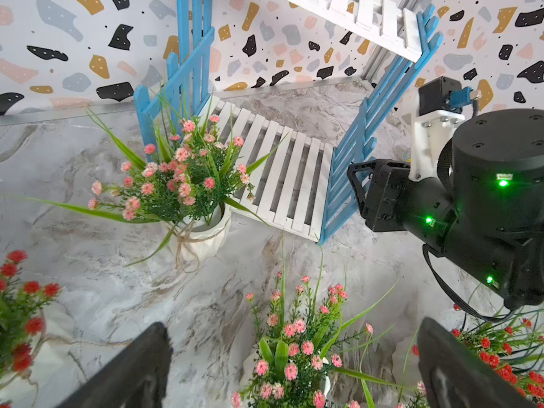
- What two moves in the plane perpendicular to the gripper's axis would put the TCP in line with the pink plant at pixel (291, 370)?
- left by 0.1 inches, down by 5.2 inches
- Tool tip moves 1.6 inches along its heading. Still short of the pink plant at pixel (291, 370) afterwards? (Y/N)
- Y
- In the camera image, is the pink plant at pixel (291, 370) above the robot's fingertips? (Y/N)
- N
